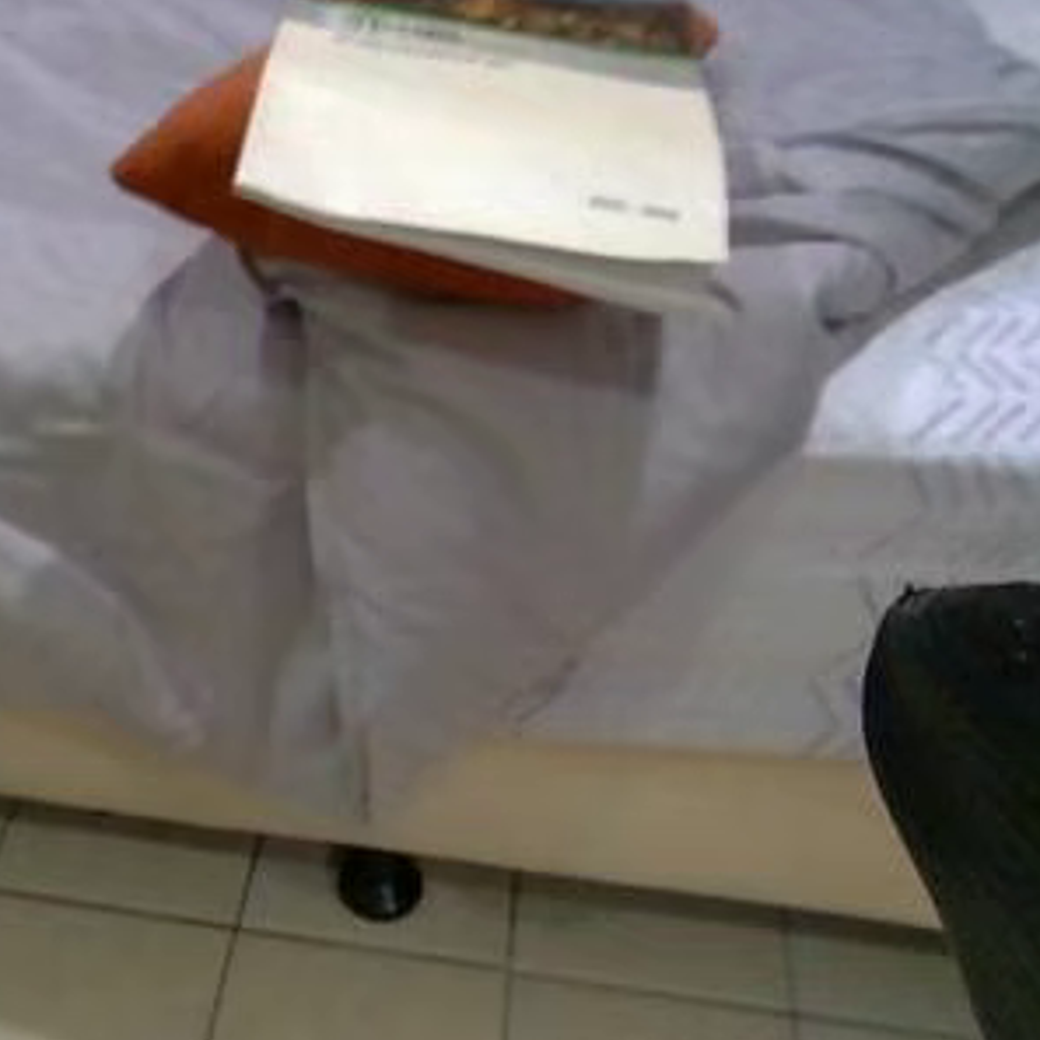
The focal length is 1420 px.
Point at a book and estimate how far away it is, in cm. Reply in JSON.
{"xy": [495, 113], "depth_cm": 60.0}
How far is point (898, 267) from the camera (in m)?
0.706
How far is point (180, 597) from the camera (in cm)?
73.3
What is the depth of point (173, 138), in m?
0.620
